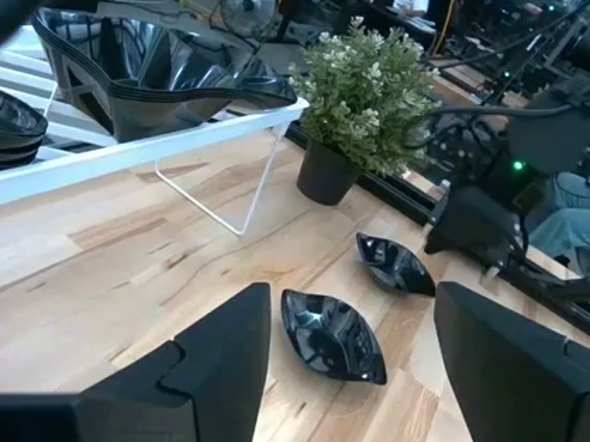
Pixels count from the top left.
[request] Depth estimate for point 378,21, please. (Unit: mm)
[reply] It's about 3679 millimeters away.
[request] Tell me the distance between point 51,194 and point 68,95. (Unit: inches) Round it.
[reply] I get 8 inches.
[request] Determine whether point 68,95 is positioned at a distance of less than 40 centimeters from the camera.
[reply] yes
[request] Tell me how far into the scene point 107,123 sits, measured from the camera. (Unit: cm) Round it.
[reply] 24 centimeters, roughly.
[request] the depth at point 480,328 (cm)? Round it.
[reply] Close to 8 centimeters.
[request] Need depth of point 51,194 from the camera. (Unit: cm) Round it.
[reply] Close to 42 centimeters.
